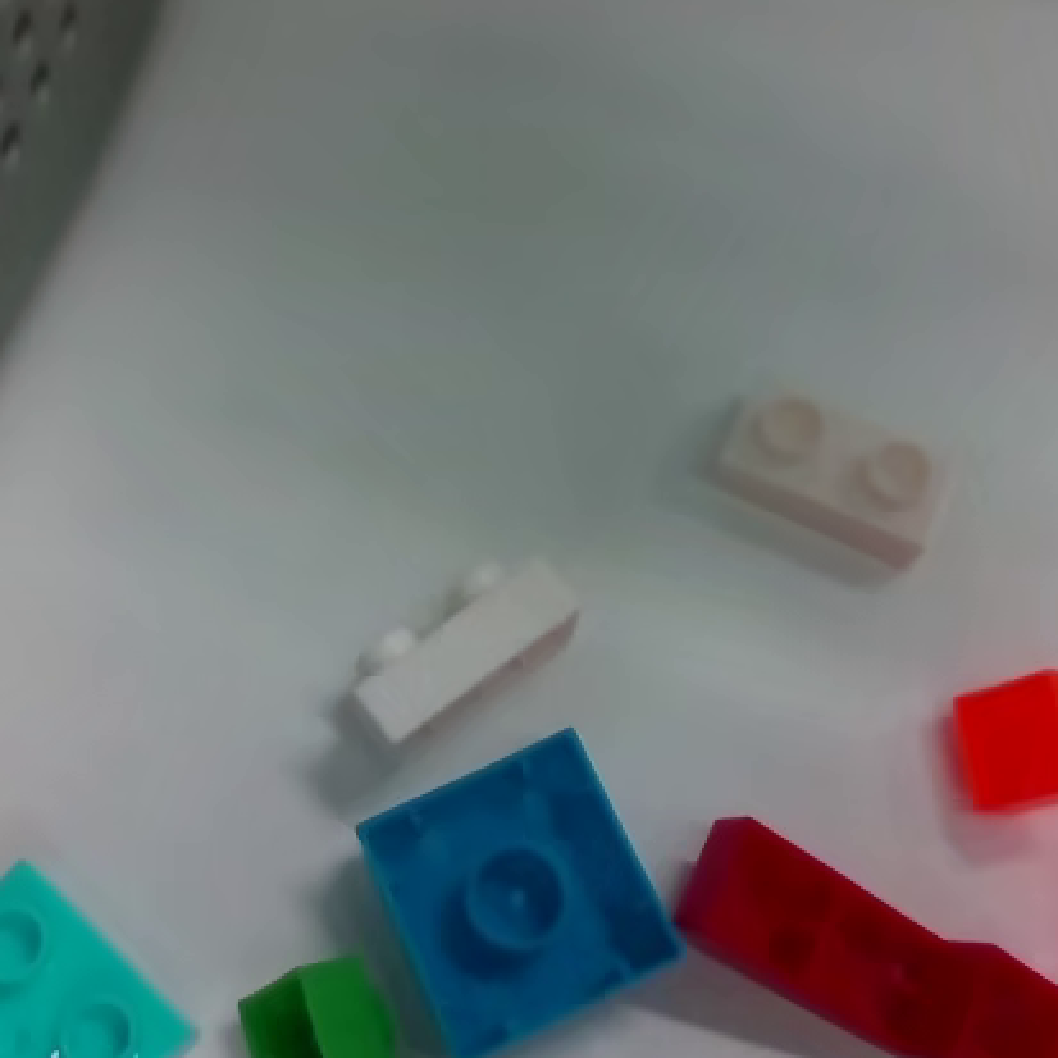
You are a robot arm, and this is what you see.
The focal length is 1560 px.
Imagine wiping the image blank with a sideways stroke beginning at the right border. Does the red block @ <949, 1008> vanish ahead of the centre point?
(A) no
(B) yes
B

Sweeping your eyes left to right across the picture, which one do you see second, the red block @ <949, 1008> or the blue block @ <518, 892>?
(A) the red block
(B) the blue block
A

